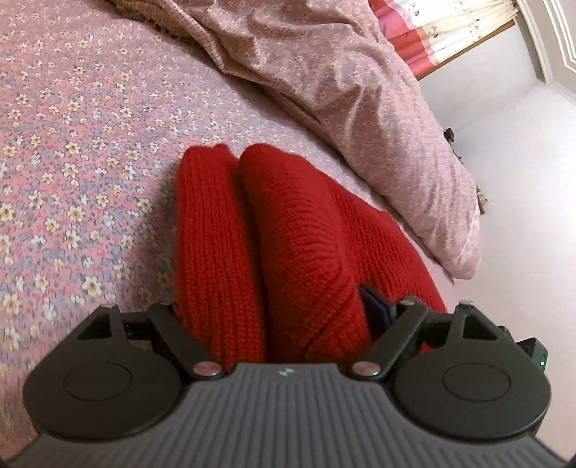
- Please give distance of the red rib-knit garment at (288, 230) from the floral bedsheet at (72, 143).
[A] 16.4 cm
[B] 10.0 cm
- A
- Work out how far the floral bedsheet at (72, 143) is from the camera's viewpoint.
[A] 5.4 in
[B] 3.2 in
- A
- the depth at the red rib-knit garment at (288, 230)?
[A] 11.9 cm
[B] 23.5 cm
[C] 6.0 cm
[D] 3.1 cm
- A
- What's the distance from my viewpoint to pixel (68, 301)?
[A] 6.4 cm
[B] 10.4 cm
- B
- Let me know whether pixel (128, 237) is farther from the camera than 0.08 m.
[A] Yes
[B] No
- A
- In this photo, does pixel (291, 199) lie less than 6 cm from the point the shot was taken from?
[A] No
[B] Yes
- A
